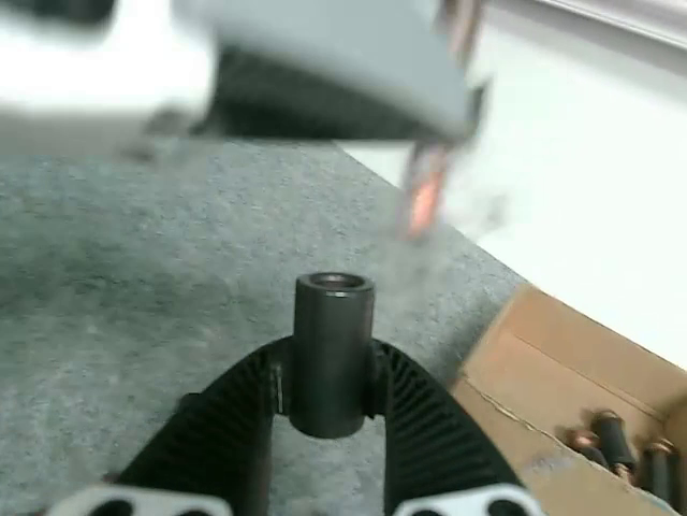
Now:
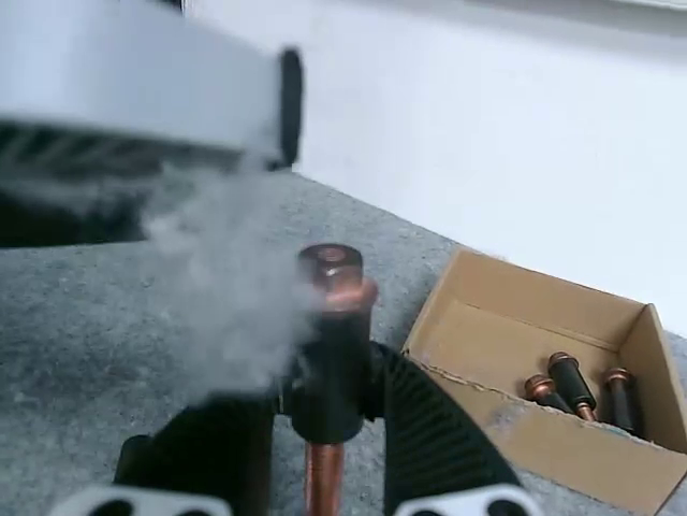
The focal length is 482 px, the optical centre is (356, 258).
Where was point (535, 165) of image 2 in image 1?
[618, 214]
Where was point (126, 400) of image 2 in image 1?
[186, 356]
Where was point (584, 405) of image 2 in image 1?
[623, 468]
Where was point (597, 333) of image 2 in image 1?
[646, 399]
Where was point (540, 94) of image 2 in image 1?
[640, 144]
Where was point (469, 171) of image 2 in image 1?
[547, 205]
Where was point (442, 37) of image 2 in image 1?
[551, 67]
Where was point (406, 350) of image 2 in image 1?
[462, 373]
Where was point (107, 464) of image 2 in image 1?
[160, 414]
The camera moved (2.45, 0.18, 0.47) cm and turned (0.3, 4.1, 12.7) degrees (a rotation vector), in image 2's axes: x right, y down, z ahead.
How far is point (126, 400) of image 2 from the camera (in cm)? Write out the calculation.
In image 1: (186, 356)
Lens distortion: small
With the camera's turn undone = (186, 356) rotated by (-0.3, -4.1, -12.7) degrees = (173, 401)
Shift in x = 173 - 126 = 47 px
Pixels from centre = 173 - 356 = -183 px
Depth = (focal length × move right - pixels from centre × move ahead) / shift = (482 × 2.45 - (-183) × 0.47) / 47 = (1180.9 - (-86.01)) / 47 = 1266.91 / 47 = 27.0 cm
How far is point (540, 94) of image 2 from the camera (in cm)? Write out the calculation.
In image 1: (640, 144)
Lens distortion: small
With the camera's turn undone = (640, 144) rotated by (-0.3, -4.1, -12.7) degrees = (565, 97)
Shift in x = 565 - 540 = 25 px
Pixels from centre = 565 - 356 = 209 px
Depth = (focal length × move right - pixels from centre × move ahead) / shift = (482 × 2.45 - 209 × 0.47) / 25 = (1180.9 - 98.23) / 25 = 1082.67 / 25 = 43.3 cm
